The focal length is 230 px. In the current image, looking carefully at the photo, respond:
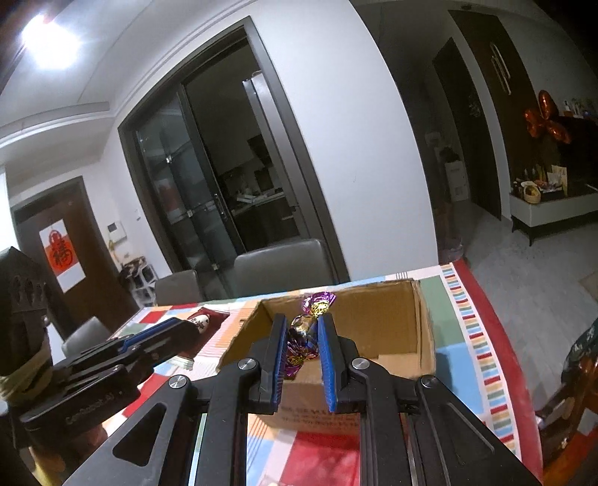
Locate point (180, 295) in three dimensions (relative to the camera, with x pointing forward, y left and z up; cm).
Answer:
(92.2, 54.8, -17.2)

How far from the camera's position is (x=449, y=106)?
2.172 metres

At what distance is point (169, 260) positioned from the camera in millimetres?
1928

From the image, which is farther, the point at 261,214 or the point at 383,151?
the point at 261,214

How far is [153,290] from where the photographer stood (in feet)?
6.313

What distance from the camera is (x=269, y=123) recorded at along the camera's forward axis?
1.379 m

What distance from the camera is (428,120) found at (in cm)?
266.1

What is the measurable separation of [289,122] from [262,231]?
8.979ft

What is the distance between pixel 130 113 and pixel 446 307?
95.07 inches

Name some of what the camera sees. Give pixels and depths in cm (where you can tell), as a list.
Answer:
- red snack packet (204, 320): 15.7 cm
- cardboard box (424, 337)
- purple foil candy (307, 329): 12.9 cm

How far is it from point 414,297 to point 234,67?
3.010 metres

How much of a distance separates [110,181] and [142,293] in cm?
123.6

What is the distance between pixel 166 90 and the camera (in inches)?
48.91

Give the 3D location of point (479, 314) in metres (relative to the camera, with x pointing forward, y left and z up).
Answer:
(0.323, -0.325, -0.105)

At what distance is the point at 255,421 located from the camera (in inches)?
11.93

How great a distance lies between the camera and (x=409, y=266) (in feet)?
4.439

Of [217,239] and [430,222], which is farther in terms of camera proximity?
[217,239]

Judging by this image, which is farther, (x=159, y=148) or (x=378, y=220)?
(x=159, y=148)
